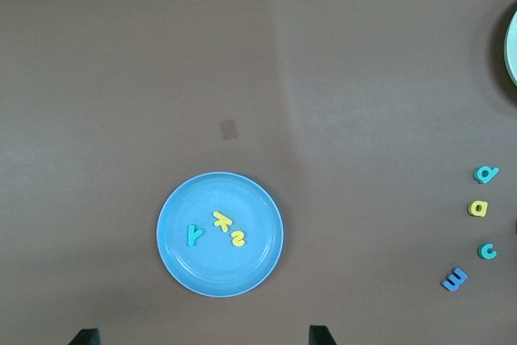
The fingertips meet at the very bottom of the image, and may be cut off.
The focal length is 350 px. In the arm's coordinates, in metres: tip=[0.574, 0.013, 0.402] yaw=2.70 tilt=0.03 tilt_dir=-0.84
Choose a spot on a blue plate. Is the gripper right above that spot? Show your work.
Blue plate: pixel (174, 251)
Where the gripper would land: (229, 220)
Offset right in the image ~ -0.090 m
Offset up in the image ~ -0.048 m
Image right, in the arm's axes = (cos(yaw), sin(yaw)) = (cos(2.70), sin(2.70)) = (-0.904, 0.427)
Image up, in the arm's axes = (-sin(yaw), cos(yaw)) = (-0.427, -0.904)
Move = offset right * image right + offset up * image up = -0.090 * (-0.904, 0.427) + (-0.048) * (-0.427, -0.904) = (0.102, 0.005) m
Goal = tip + move = (0.574, 0.013) + (0.102, 0.005) = (0.676, 0.018) m
Distance to move = sqrt(0.102**2 + 0.005**2) = 0.102 m
Lined up (within 0.02 m)? 0.102 >= 0.02, so no
